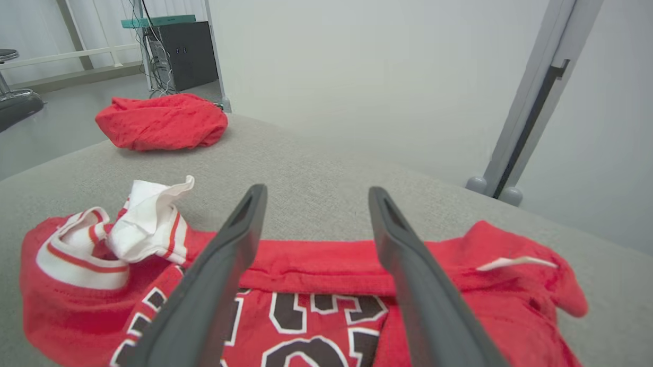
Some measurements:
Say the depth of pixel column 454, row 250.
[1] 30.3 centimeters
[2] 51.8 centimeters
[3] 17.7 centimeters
3
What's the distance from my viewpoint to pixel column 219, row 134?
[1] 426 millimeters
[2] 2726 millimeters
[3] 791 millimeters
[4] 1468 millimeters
1
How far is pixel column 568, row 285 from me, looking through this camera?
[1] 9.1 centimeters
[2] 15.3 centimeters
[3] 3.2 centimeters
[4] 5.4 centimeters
2
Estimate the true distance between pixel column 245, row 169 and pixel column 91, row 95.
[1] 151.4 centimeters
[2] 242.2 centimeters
2
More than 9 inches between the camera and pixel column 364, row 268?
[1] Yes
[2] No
2
